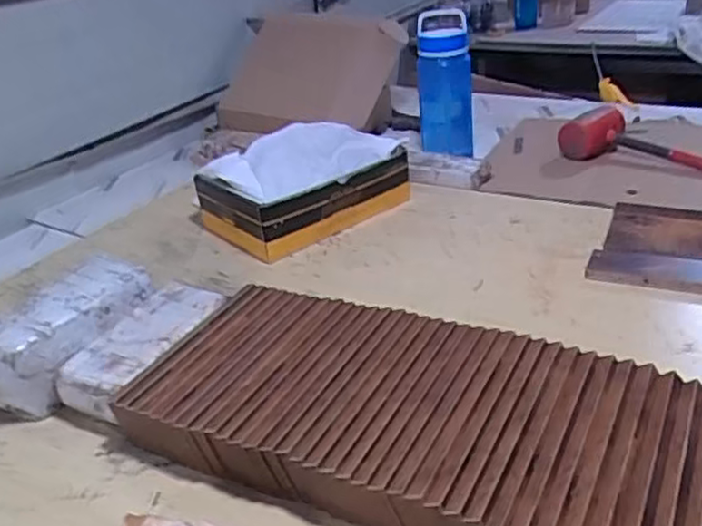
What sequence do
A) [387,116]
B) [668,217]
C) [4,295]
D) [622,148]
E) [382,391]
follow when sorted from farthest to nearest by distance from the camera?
[387,116]
[622,148]
[4,295]
[668,217]
[382,391]

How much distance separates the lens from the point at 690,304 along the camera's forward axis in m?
0.850

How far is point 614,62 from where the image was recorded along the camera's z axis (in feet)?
7.318

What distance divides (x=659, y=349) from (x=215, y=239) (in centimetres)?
75.0

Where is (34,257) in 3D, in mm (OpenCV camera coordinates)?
(-591, -11, 1294)

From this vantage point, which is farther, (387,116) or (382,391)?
(387,116)

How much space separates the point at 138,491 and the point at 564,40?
2191mm

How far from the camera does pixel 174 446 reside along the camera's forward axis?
2.281 feet

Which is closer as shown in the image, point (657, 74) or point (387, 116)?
point (387, 116)

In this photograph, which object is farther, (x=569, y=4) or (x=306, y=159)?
(x=569, y=4)

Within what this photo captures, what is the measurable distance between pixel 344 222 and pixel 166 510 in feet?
1.990

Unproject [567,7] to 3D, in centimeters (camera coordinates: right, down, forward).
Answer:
(75.6, -89.4, 241.1)

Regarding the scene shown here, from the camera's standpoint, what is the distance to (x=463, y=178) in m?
1.281

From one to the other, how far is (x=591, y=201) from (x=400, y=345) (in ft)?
1.908

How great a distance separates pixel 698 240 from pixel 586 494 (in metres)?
0.526

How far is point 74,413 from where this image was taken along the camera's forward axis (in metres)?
0.809

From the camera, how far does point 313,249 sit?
112.2 cm

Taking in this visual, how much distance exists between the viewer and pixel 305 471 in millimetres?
606

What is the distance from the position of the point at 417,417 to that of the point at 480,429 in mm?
59

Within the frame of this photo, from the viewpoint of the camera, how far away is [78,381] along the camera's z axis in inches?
30.52

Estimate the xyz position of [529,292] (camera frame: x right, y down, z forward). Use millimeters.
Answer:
(243, 40, 936)

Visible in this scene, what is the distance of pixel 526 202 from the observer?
1.195m

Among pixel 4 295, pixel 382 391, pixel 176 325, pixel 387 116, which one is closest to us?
pixel 382 391
